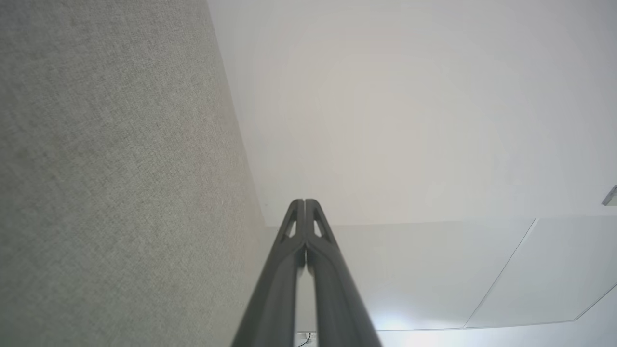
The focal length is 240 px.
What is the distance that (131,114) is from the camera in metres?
0.162

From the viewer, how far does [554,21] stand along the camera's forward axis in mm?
375

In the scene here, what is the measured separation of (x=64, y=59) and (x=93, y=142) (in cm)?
4.6

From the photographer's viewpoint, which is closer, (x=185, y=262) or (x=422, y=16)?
(x=185, y=262)

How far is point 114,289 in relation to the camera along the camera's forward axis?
0.144m

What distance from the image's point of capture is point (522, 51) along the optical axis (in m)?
0.404

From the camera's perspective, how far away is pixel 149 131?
177mm

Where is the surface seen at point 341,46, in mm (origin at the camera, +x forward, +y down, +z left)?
(451, -228, -63)

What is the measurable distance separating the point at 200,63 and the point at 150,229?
0.622 feet

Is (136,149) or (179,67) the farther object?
(179,67)

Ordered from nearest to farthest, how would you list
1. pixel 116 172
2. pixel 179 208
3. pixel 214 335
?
pixel 116 172
pixel 179 208
pixel 214 335

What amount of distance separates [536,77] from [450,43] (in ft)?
0.608

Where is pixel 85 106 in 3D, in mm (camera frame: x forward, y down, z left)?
(129, -34, 128)

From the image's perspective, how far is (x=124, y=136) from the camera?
0.155 metres

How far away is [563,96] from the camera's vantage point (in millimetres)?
448

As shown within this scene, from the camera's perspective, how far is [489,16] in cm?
38.6

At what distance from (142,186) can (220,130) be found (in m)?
0.147

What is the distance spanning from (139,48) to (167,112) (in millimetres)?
51

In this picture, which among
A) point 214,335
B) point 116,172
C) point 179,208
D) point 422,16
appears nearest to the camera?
point 116,172

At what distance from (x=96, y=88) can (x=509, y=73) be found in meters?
0.599

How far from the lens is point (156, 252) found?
180 millimetres

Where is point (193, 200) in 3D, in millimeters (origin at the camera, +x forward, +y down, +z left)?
(229, 35, 113)
